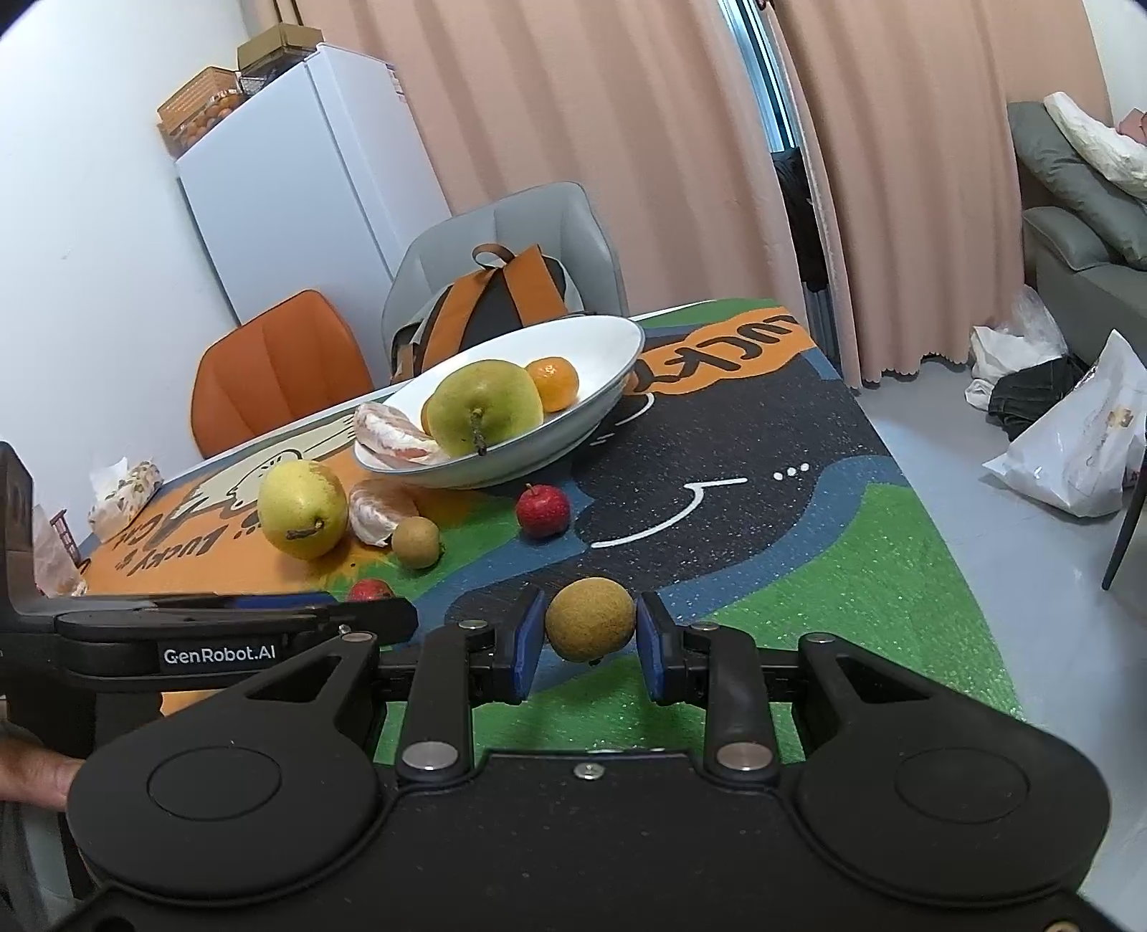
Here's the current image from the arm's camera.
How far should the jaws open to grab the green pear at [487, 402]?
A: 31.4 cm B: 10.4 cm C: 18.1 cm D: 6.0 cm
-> D
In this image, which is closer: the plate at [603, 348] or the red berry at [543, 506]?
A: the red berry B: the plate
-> A
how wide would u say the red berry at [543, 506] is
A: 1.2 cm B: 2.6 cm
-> B
